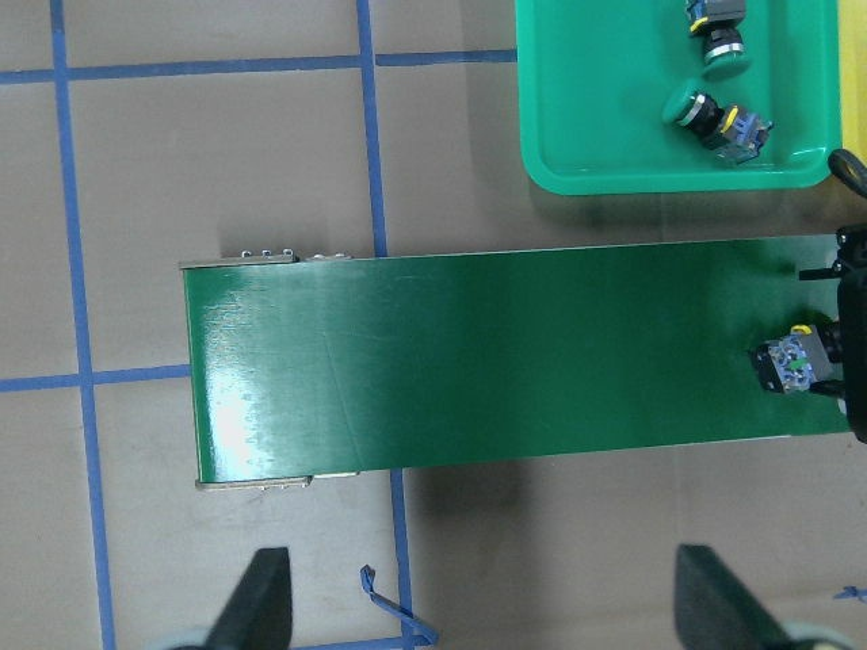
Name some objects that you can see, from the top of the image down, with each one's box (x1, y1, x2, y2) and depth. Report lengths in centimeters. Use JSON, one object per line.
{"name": "green plastic tray", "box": [516, 0, 840, 195], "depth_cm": 52.0}
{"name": "blue tape strip", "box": [356, 0, 387, 257], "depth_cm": 51.3}
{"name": "blue tape strip", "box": [375, 49, 517, 66], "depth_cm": 51.7}
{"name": "blue tape strip", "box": [0, 70, 53, 85], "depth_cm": 48.9}
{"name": "green conveyor belt", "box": [183, 236, 848, 483], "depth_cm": 43.7}
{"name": "blue tape strip", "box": [93, 364, 190, 385], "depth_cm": 50.3}
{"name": "blue tape strip", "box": [0, 375, 80, 393], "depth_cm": 49.6}
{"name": "blue tape strip", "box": [390, 469, 413, 650], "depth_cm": 52.0}
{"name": "blue tape strip", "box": [360, 566, 439, 649], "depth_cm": 51.5}

